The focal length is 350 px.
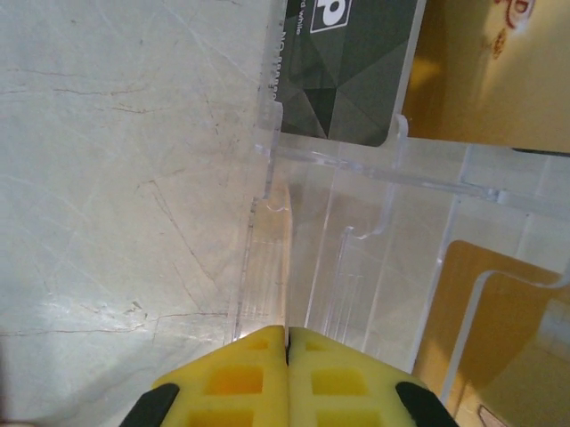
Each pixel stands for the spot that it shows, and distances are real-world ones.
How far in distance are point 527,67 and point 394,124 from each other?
0.084 feet

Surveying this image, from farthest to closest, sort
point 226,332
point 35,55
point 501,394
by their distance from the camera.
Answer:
point 226,332 > point 35,55 > point 501,394

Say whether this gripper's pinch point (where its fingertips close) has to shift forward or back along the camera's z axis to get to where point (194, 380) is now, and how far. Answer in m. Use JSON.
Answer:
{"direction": "back", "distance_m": 0.028}

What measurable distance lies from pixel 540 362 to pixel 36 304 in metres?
0.157

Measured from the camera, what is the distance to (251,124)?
12.0 cm

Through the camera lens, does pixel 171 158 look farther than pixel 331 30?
Yes

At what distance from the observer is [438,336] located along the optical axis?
0.286ft

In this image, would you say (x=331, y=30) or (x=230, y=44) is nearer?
(x=331, y=30)

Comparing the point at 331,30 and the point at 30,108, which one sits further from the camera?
the point at 30,108

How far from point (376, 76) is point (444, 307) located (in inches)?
2.27

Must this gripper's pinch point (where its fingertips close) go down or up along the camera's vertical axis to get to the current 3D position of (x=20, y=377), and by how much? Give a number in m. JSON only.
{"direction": "down", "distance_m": 0.029}

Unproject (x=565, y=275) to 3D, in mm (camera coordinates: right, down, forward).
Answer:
(55, 12, 67)

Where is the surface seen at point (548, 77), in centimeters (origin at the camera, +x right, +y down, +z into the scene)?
(4.8, -2.5, 6.2)

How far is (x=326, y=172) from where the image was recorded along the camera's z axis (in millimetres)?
122

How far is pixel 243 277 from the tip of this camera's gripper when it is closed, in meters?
0.045

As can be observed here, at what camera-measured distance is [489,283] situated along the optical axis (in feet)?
0.255

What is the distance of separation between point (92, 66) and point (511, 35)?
116 millimetres

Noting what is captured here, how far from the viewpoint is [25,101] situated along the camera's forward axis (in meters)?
0.114

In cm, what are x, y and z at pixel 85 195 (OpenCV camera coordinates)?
(-6.9, -0.7, 12.2)

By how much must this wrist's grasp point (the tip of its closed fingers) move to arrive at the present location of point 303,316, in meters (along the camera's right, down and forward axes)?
(0.007, 0.004, 0.042)

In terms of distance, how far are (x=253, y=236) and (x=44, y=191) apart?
7.4cm

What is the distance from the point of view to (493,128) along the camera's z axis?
2.81 inches

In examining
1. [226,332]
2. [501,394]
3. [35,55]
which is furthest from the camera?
[226,332]

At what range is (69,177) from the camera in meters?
0.120

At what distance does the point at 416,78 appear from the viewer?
9.3 cm

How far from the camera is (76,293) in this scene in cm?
13.0

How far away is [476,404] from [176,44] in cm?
13.1
